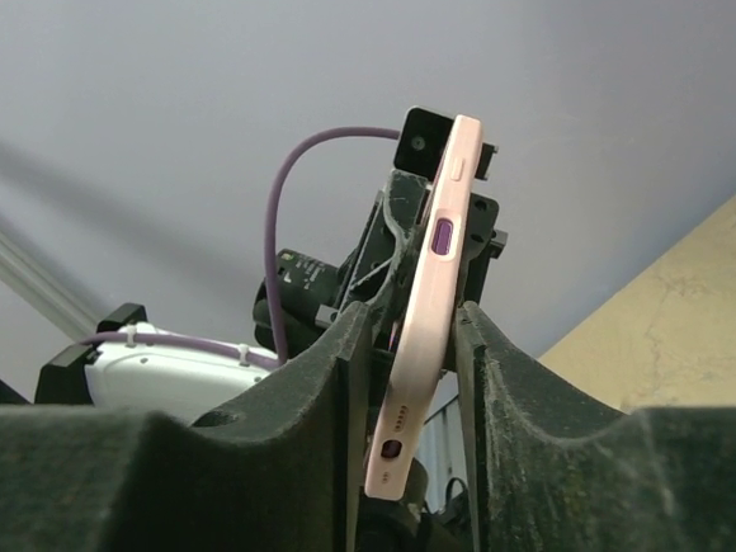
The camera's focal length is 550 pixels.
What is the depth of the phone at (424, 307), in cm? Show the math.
Real span ≈ 1.1 cm
Edges: (408, 304), (451, 313)
Span in pixels = √((451 - 408)² + (313 - 304)²) = 44 px
Distance from the camera = focal length × real span / span in pixels = 550 × 1.1 / 44 = 13.8 cm
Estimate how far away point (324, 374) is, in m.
0.092
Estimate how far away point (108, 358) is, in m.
0.408
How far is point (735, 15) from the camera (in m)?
0.620
